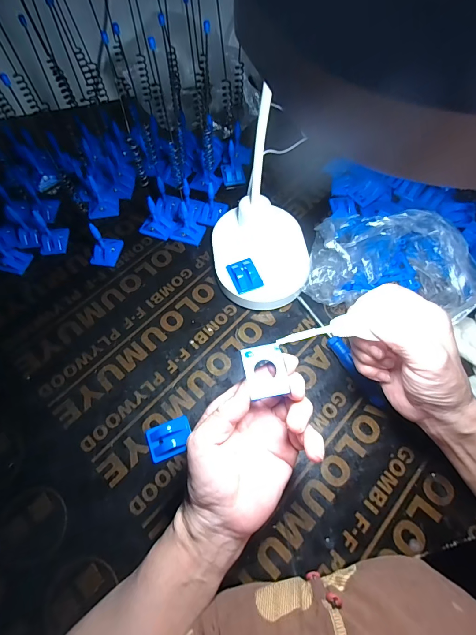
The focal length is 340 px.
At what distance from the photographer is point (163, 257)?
0.466 m

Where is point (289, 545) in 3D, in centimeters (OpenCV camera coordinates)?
(4.8, 20.9, 30.9)

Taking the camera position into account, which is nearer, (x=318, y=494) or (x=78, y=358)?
(x=318, y=494)

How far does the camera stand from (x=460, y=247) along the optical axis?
0.404 metres

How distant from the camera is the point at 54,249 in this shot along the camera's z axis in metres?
0.470

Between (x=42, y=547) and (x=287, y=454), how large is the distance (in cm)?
24.7

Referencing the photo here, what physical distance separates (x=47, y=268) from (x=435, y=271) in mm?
510

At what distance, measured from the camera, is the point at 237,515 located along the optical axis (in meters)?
0.243

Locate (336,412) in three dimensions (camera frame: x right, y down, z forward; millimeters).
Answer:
(106, 103, 363)

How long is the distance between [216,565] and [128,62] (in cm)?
58.2

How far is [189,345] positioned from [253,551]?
0.709 ft

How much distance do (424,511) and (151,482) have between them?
0.265m

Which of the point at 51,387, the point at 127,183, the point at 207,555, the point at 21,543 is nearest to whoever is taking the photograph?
the point at 207,555

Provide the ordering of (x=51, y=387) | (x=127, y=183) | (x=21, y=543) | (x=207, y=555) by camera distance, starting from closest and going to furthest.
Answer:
(x=207, y=555) → (x=21, y=543) → (x=51, y=387) → (x=127, y=183)

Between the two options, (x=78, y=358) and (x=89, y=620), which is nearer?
(x=89, y=620)

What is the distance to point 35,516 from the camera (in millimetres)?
323

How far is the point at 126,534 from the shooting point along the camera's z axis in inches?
12.38

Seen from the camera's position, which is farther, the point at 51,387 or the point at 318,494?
the point at 51,387

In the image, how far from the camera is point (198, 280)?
44.8 cm

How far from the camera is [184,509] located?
0.256 m

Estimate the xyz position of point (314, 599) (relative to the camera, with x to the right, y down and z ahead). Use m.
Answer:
(0.055, 0.203, 0.243)

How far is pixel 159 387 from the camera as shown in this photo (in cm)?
38.0

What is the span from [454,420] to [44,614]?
0.378m
